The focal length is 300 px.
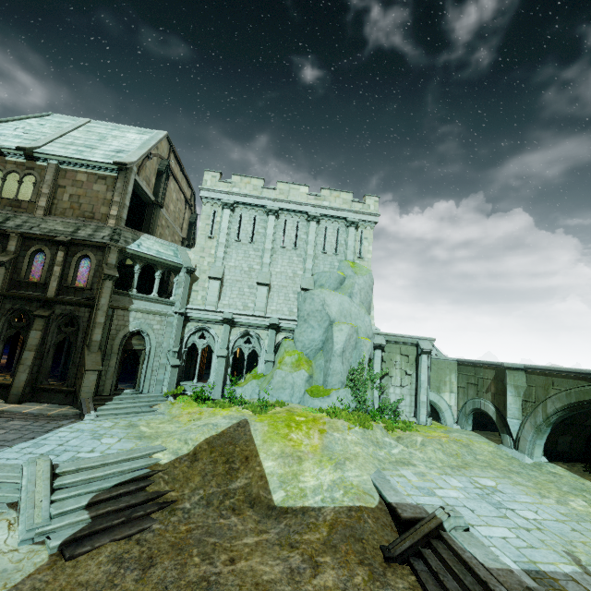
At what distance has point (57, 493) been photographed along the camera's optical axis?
8586 millimetres

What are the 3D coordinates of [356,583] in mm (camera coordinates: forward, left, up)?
(7254, -1507, -7061)

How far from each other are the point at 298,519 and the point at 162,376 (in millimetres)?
13433

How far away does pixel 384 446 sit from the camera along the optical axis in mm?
14625

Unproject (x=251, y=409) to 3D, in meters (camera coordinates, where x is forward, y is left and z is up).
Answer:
(16.64, 2.47, -6.42)

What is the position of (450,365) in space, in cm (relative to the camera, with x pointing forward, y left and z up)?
(2214, -1159, -522)

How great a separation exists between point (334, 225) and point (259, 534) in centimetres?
1957

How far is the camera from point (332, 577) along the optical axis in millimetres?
7367

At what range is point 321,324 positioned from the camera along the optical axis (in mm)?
19891

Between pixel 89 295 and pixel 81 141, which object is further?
pixel 81 141

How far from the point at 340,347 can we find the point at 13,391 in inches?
688

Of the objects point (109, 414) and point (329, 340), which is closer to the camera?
point (109, 414)

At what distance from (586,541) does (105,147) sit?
30543 millimetres

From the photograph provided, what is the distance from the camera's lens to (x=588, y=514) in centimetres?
1028

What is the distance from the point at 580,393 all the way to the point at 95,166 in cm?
2933

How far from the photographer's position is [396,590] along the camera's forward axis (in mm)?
7176

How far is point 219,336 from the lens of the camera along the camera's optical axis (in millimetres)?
20688

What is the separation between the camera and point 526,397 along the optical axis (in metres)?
16.2

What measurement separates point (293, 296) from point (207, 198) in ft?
32.5

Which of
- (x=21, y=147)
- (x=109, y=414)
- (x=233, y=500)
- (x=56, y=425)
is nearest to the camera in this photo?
(x=233, y=500)

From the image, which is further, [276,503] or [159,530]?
[276,503]

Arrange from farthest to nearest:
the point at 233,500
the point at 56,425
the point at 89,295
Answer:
the point at 89,295 > the point at 56,425 > the point at 233,500

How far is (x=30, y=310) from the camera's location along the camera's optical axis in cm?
1623
